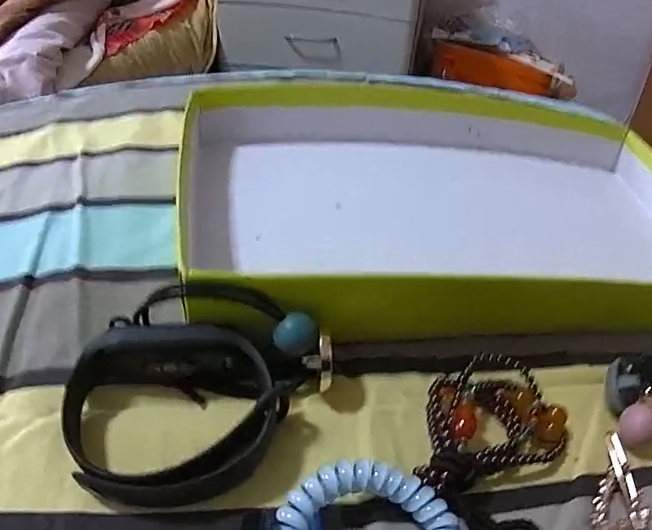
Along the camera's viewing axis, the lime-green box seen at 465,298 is 17 centimeters out.
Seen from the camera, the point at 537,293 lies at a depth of 17 centimeters.
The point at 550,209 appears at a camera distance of 26 centimeters.
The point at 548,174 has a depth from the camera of 29 centimeters.
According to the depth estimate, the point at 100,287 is 19 centimeters from the camera.
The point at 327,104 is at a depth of 27 centimeters.
